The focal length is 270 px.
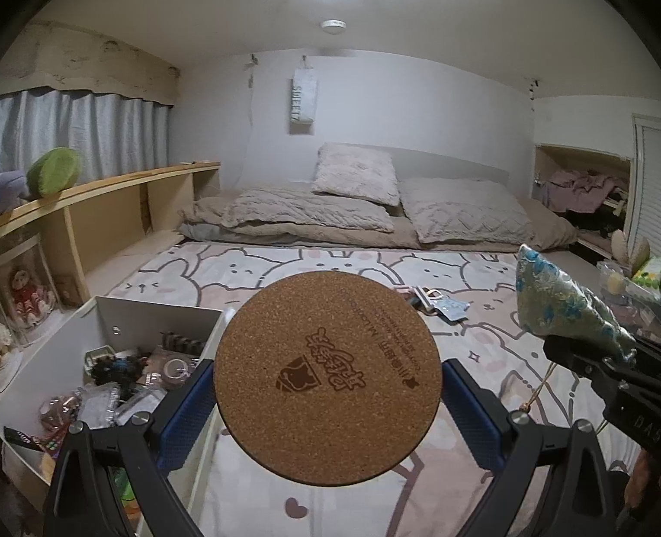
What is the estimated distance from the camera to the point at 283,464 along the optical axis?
0.073 metres

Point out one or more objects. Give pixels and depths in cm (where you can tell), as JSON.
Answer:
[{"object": "white box", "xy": [114, 319], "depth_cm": 33.8}, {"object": "round cork coaster", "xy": [328, 377], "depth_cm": 9.6}, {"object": "pouch", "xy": [563, 302]}]

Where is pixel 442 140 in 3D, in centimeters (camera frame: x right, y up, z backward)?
(62.2, 72.0, -127.0)

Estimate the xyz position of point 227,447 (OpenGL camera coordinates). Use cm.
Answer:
(-12.6, -21.5, -25.3)

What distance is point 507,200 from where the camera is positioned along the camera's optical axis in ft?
3.656

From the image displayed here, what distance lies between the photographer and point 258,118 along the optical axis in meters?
1.204

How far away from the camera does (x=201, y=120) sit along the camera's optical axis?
1.176 meters

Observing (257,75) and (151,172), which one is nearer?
(151,172)

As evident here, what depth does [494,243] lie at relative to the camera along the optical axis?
3.356ft

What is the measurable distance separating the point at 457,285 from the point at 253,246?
2.343ft

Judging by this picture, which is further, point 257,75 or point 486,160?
point 486,160

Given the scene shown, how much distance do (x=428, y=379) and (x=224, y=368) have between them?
0.271ft

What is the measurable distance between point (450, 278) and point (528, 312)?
68.3 cm

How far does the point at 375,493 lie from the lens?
0.212 meters

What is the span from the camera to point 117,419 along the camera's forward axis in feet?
0.603

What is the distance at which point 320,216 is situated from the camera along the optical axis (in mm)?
1008

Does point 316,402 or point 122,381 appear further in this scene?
point 122,381

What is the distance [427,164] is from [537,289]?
4.576ft
